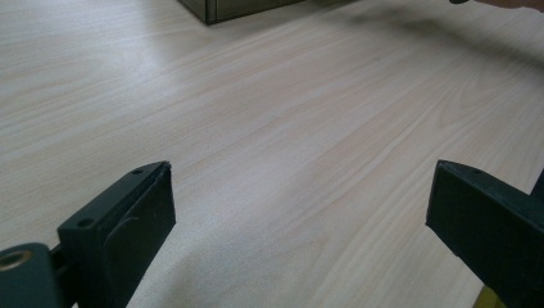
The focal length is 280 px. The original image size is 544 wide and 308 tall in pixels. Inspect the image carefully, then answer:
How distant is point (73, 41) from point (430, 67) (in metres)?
0.295

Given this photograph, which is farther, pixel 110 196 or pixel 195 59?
pixel 195 59

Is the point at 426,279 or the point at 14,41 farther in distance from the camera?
the point at 14,41

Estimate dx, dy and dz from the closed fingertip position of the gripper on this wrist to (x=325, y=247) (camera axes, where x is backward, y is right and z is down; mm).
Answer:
(-27, 17, 39)

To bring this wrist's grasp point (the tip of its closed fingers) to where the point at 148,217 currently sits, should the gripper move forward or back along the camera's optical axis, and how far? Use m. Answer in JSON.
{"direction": "back", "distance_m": 0.038}

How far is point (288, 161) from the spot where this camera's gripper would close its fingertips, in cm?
5.4

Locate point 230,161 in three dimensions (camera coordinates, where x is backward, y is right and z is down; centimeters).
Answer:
(-16.0, -2.4, 0.4)

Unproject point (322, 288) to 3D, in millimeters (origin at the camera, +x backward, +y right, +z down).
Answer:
(-129, 23, 62)

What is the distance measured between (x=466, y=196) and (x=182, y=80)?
6.84 inches

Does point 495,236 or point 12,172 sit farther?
point 12,172

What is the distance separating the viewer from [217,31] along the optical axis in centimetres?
23.0

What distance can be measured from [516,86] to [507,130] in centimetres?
7.8

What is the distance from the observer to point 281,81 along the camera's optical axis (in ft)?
0.685

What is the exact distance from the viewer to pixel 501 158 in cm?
20.4

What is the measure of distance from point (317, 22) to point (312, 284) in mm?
236

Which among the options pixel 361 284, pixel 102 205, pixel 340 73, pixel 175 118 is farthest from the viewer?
pixel 340 73

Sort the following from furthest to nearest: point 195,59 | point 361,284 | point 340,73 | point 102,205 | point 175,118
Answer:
point 340,73 → point 195,59 → point 175,118 → point 361,284 → point 102,205

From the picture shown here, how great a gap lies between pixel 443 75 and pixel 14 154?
0.320 m

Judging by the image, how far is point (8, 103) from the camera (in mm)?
154

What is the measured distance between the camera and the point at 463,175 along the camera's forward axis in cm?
7.9

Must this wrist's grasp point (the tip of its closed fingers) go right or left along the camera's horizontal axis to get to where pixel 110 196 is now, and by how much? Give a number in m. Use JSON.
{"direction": "left", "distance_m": 0.049}

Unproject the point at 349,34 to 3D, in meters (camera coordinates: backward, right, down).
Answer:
(-0.268, 0.075, -0.116)

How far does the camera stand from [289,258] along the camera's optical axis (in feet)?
0.439

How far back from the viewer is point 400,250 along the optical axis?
147 millimetres

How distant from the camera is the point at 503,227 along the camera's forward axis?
6.7 centimetres

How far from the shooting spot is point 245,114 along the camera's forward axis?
18.3 cm

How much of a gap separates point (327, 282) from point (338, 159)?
74 millimetres
